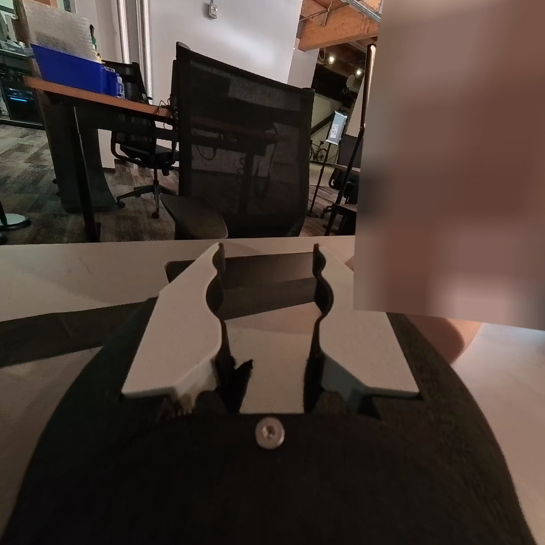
From the camera, how far is the table at pixel 49,281? Roughly is fine. Answer in a sentence. Answer: The depth of the table at pixel 49,281 is 0.23 m.
What depth does the camera see pixel 456,538 at? Roughly is fine. Answer in a sentence. Answer: The camera sees pixel 456,538 at a depth of 0.04 m.
Checking: how far is pixel 70,218 from my camera right now? Roughly is fine. Answer in a sentence. Answer: The image puts pixel 70,218 at a depth of 1.80 m.
Could you figure out which of pixel 10,225 and pixel 240,262 is farther away? Answer in a sentence. Answer: When pixel 10,225 and pixel 240,262 are compared by camera distance, the farther is pixel 10,225.
Next: pixel 95,304 or pixel 131,225, which is closer to the camera? Answer in a sentence. Answer: Of the two, pixel 95,304 and pixel 131,225, the one nearest the camera is pixel 95,304.
What's the camera depth reading for pixel 451,344? Roughly is fine. Answer in a sentence. Answer: Pixel 451,344 lies at roughly 0.23 m from the camera.
What's the 3D distance pixel 131,225 to the table at pixel 49,281? Roughly is fine. Answer in a sentence. Answer: The estimated distance from the table at pixel 49,281 to pixel 131,225 is 1.96 m.
how far between pixel 456,538 and pixel 10,225
Roughly is fine. Answer in a sentence. Answer: The Euclidean distance from pixel 456,538 to pixel 10,225 measures 2.27 m.
